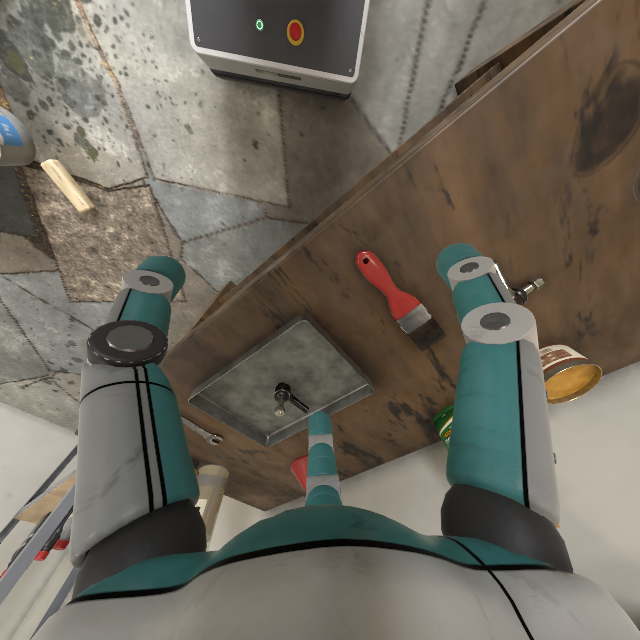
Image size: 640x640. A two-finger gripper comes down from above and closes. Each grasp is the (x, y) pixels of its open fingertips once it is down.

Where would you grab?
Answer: [[383, 314], [418, 289]]

